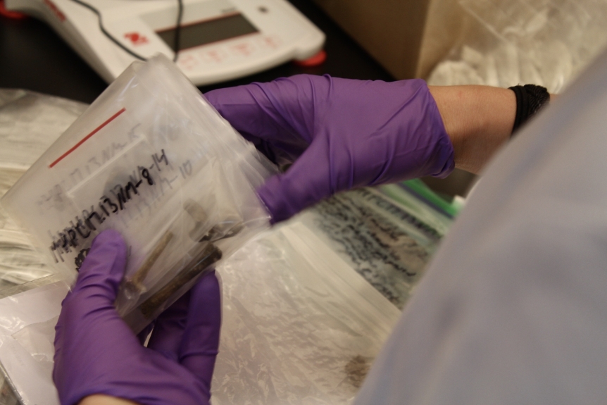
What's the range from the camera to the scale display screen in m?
0.610 meters.

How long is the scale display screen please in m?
0.084 meters.

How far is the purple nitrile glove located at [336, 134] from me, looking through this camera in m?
0.414 meters.

